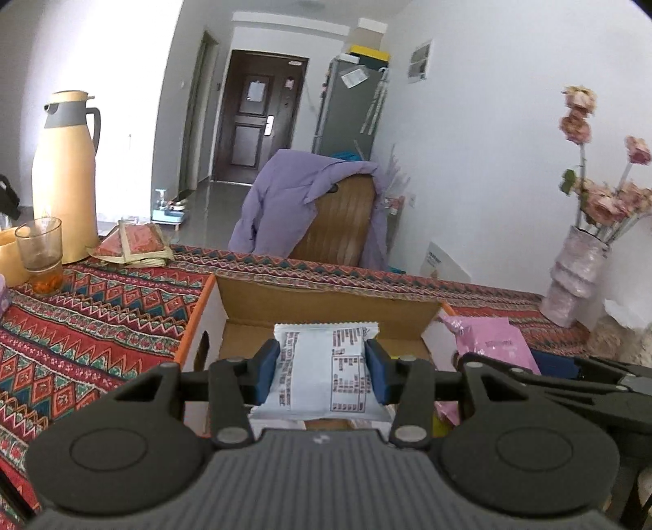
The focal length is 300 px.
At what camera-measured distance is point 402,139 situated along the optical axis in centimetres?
211.3

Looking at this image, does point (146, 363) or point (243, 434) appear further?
point (146, 363)

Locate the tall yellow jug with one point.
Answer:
(65, 175)

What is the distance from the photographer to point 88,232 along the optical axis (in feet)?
1.438

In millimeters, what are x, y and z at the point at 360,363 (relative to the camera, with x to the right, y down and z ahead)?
(17, 40, 130)

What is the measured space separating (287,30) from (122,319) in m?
4.742

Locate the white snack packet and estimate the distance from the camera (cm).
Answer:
(321, 371), 12.9 cm

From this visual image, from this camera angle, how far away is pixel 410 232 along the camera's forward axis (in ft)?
6.089

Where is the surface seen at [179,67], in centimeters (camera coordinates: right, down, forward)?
(-134.1, -190.2, 213.7)

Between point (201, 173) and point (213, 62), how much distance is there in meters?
1.572

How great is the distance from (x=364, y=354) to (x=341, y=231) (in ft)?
3.449

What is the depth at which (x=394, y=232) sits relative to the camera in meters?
2.092

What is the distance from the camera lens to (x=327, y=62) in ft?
12.318

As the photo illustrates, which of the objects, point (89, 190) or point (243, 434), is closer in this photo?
point (243, 434)

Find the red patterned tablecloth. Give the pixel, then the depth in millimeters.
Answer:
(89, 321), 319 millimeters

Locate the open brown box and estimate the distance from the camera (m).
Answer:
(326,301), 0.403 m

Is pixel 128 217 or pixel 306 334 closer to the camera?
pixel 306 334

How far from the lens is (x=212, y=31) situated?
2.580 meters

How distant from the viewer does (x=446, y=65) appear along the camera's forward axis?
4.775 ft

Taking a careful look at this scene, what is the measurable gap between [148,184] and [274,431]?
281.0cm

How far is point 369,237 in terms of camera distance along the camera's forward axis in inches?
46.79

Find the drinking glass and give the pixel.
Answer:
(41,253)
